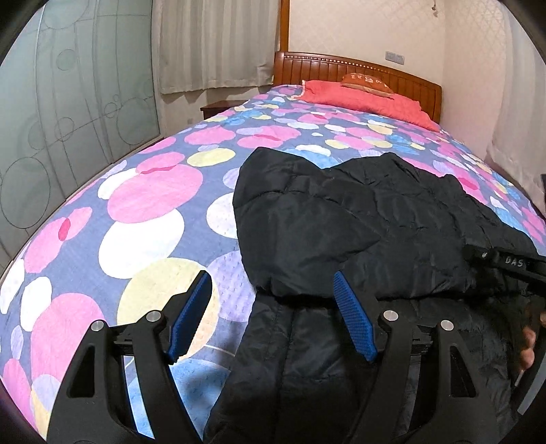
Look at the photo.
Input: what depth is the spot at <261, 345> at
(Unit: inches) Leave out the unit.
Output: 4.8
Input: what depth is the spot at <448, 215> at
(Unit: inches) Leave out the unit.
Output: 9.5
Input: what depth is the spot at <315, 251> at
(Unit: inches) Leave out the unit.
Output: 6.2
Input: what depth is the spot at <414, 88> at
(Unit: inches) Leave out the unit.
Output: 45.7
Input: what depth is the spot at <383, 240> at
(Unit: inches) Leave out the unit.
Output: 7.0
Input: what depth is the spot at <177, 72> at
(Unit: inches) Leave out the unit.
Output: 58.1
